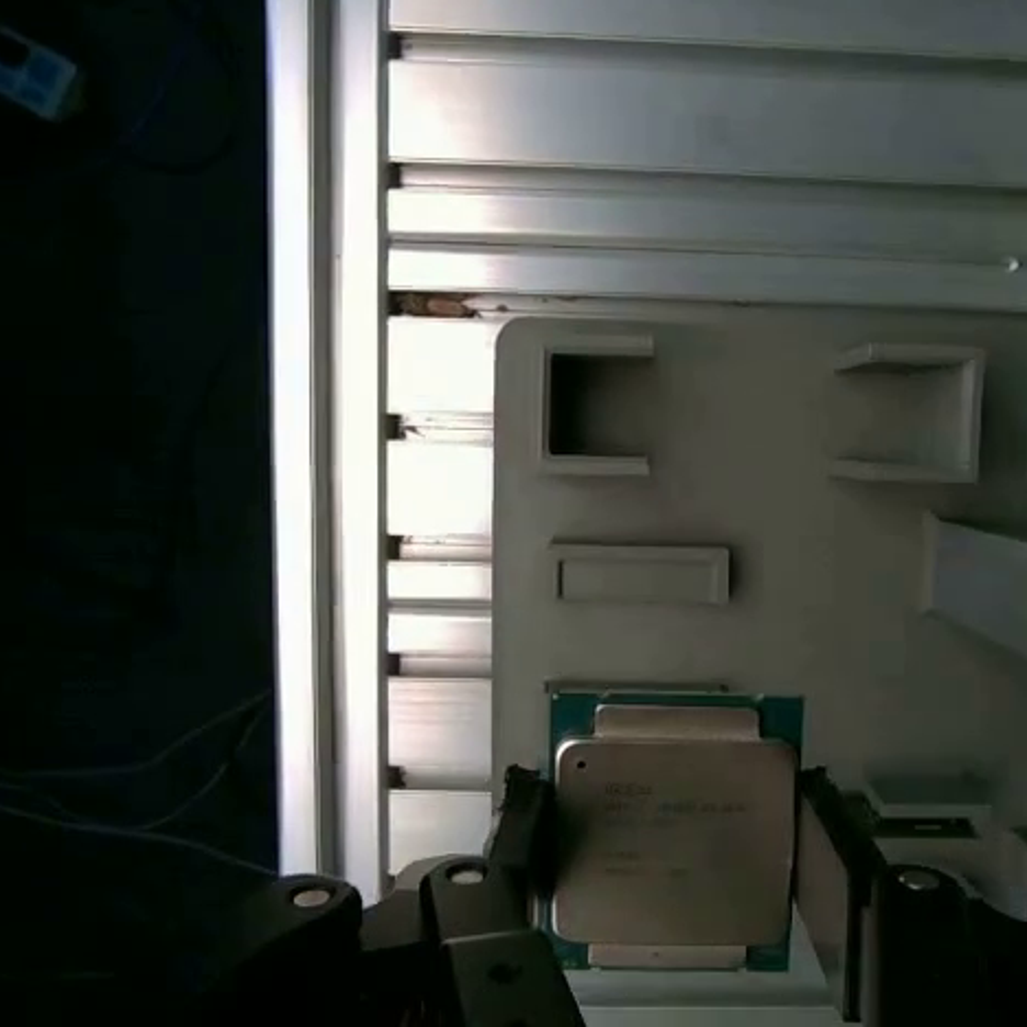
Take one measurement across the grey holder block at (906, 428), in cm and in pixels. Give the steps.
True size ≈ 3.7 cm
Endpoints: (904, 482), (910, 346)
Size in the image = sqrt((910 - 904)^2 + (482 - 346)^2) = 136 px
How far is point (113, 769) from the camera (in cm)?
114.7
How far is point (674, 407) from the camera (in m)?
0.277
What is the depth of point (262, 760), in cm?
114.9
